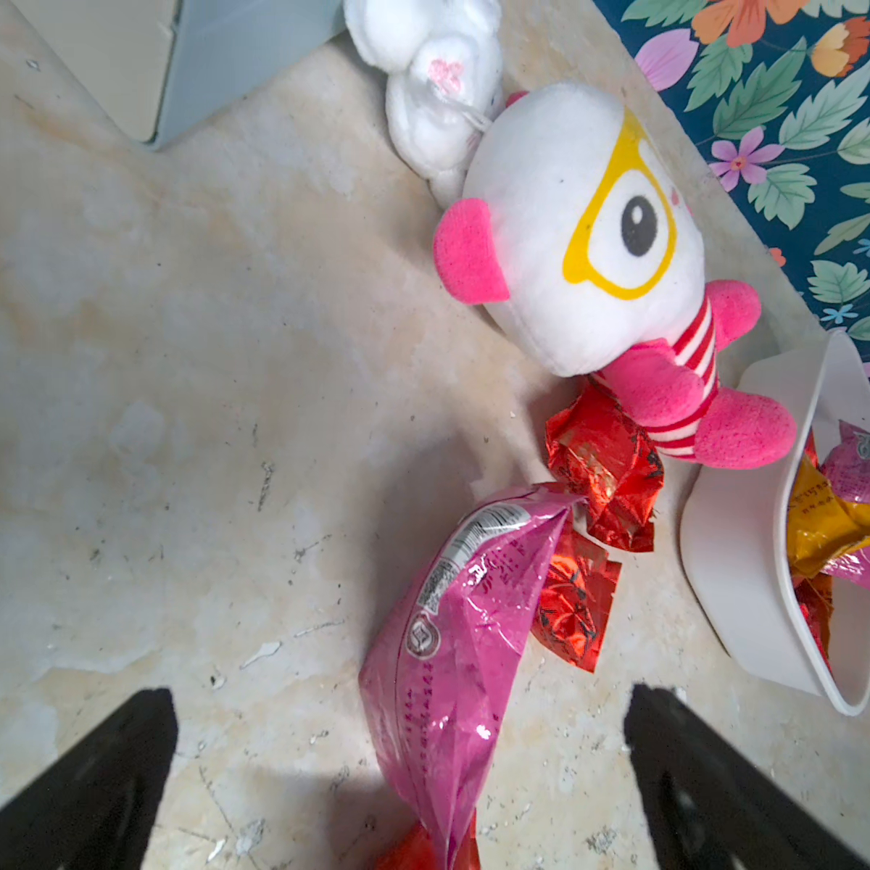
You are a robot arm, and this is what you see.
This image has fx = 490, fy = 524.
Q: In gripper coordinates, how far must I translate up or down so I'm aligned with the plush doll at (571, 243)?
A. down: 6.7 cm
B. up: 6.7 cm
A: B
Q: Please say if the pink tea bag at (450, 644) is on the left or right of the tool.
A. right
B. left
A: A
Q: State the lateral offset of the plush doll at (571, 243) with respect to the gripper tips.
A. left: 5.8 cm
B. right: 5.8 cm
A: B
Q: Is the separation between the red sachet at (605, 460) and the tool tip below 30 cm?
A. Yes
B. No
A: A
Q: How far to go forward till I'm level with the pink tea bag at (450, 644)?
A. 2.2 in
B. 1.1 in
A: A
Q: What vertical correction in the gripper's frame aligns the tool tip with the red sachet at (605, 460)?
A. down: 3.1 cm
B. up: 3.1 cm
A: A
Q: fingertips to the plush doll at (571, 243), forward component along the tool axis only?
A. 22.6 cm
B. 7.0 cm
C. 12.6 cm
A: C
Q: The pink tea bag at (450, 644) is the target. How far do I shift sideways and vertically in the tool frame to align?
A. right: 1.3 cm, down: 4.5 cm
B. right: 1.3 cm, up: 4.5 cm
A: A
